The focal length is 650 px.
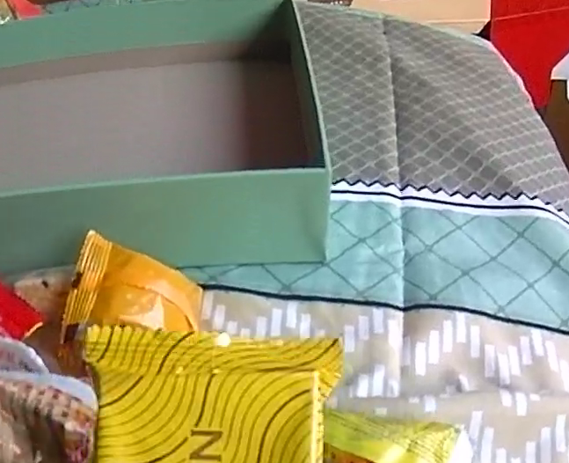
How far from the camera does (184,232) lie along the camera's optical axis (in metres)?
0.325

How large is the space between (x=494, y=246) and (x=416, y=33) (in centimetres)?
26.1

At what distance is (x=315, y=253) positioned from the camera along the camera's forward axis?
1.113 ft

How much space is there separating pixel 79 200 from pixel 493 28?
18.82 inches

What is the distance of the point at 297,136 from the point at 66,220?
173mm

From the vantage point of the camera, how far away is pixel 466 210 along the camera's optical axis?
380mm

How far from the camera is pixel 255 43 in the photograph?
0.504 metres

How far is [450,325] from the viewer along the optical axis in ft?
1.024

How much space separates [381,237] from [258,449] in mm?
243

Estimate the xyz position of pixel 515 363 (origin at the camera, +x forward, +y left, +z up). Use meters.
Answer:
(0.301, -0.114, -0.059)

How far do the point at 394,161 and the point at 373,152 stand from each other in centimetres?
1.5

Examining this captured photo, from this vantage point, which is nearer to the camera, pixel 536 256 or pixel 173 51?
pixel 536 256

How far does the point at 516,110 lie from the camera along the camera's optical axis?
475mm

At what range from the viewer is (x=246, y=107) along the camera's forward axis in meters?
0.455

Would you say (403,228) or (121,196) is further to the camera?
(403,228)

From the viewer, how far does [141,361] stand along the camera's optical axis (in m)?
0.137

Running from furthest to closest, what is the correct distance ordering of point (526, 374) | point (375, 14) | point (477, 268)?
point (375, 14) > point (477, 268) > point (526, 374)

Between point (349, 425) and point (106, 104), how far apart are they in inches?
12.88

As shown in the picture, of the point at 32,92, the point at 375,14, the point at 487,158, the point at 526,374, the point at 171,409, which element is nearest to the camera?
the point at 171,409

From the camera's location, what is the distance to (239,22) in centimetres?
49.4

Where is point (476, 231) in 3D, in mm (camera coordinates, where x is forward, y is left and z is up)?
(367, -110, 3)

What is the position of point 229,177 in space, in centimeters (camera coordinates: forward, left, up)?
(30.3, 2.5, 2.5)

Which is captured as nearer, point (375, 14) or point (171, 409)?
point (171, 409)
